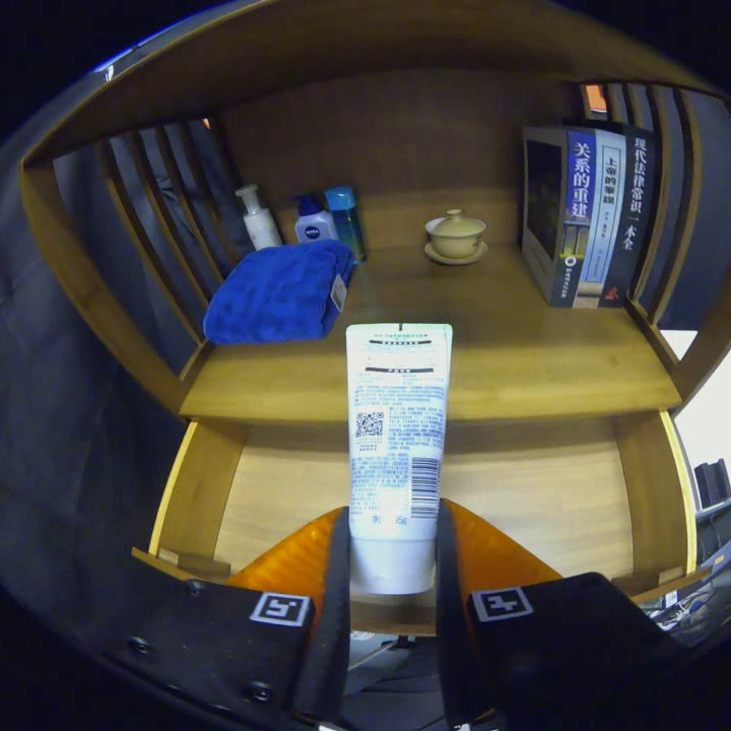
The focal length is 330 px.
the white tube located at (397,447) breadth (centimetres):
3.4
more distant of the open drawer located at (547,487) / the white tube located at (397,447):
open drawer
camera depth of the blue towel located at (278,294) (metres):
0.354
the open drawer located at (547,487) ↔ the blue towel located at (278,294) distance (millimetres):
393
